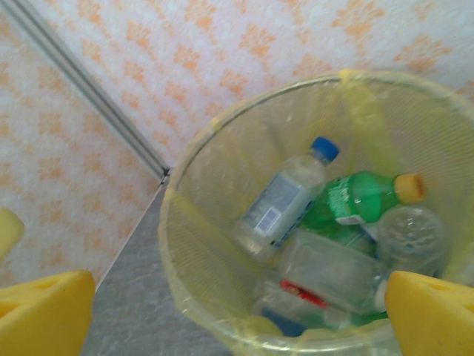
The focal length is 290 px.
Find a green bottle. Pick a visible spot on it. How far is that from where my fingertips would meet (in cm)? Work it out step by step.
Where the fingertips would meet: at (241, 284), depth: about 9.3 cm
Green bottle: at (358, 198), depth: about 32.4 cm
Ahead = object depth - fingertip depth = 32.4 - 9.3 = 23.1 cm
Right of the fingertips: about 13.2 cm
Down from the fingertips: about -1.0 cm
Straight-line distance = sqrt(ahead^2 + right^2 + down^2) = sqrt(23.1^2 + 13.2^2 + (-1.0)^2) = 26.6 cm
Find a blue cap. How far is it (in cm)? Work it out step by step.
Pixel: (321, 144)
Opposite edges: (315, 140), (336, 156)
Apparent size = sqrt((336 - 315)^2 + (156 - 140)^2) = 26 px
Real size: about 3.0 cm
Depth = focal length * real size / apparent size = 290 * 3.0 / 26 = 33.5 cm
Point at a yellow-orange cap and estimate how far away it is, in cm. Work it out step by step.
Pixel: (410, 190)
Opposite edges: (408, 173), (411, 202)
Apparent size = sqrt((411 - 408)^2 + (202 - 173)^2) = 29 px
Real size: about 2.9 cm
Depth = focal length * real size / apparent size = 290 * 2.9 / 29 = 29.0 cm
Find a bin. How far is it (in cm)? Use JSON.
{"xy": [394, 122], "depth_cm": 28.2}
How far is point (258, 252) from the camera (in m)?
0.329
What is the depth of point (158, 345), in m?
0.492
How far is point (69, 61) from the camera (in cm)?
61.0
